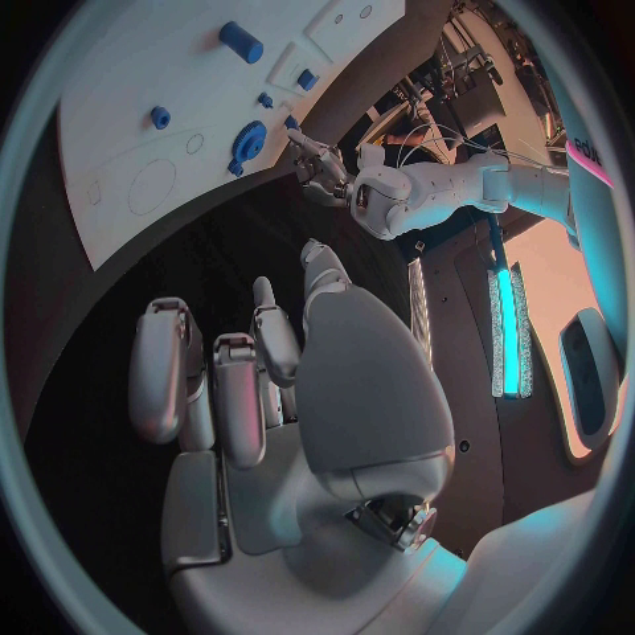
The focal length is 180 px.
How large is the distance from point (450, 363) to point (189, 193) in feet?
6.127

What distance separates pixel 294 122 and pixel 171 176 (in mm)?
223

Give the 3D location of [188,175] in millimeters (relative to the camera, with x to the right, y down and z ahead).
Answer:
(-164, -151, 172)

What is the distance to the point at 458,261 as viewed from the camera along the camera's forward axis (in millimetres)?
1836

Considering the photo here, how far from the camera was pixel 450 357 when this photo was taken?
1334 mm

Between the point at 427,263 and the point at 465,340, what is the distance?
1.321 metres

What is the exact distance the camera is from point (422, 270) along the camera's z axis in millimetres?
2313

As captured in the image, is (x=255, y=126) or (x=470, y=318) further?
(x=470, y=318)

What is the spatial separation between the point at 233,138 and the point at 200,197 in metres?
0.112

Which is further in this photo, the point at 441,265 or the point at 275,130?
the point at 441,265

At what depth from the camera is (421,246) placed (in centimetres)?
240.7

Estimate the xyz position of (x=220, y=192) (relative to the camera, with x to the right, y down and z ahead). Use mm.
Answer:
(-183, -199, 292)

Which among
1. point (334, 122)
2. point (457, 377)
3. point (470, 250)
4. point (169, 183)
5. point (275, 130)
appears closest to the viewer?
point (169, 183)

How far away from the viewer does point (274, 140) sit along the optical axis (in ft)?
0.927

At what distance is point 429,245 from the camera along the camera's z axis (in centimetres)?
235.8

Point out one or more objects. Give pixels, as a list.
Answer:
- board [147, 119]

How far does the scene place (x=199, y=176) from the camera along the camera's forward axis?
0.633ft

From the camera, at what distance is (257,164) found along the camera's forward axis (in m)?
0.310
